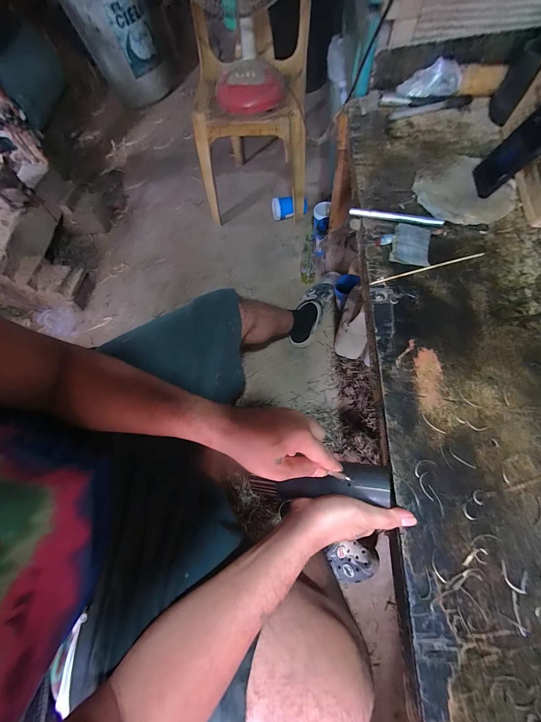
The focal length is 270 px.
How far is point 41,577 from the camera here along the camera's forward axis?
0.231 meters

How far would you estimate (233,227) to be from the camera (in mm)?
1216

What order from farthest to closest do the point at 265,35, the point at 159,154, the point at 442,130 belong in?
the point at 159,154
the point at 265,35
the point at 442,130

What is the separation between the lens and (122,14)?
1277mm

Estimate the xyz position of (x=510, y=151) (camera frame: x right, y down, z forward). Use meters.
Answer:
(0.402, -0.351, 0.447)

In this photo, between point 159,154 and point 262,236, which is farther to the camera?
point 159,154

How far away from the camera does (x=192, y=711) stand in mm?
232

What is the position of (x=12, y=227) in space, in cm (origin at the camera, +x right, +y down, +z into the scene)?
(-92.8, -48.0, 96.4)

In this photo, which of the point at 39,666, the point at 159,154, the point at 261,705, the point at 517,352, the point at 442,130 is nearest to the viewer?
the point at 39,666

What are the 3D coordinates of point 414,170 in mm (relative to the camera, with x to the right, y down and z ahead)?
(281, -372, 520)

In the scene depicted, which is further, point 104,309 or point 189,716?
point 104,309

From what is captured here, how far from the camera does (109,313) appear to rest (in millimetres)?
1093

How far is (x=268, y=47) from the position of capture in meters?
0.966

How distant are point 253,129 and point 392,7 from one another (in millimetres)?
434

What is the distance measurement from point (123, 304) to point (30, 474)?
0.998 m

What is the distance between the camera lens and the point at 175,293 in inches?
43.88

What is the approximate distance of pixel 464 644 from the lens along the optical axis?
0.892 ft

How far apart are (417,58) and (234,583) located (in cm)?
100.0

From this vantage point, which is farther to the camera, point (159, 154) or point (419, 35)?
point (159, 154)

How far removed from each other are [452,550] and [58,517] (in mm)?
408

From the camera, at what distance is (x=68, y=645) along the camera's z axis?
29.1 centimetres

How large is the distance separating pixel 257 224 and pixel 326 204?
0.336 m

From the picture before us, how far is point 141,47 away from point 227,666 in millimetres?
2294
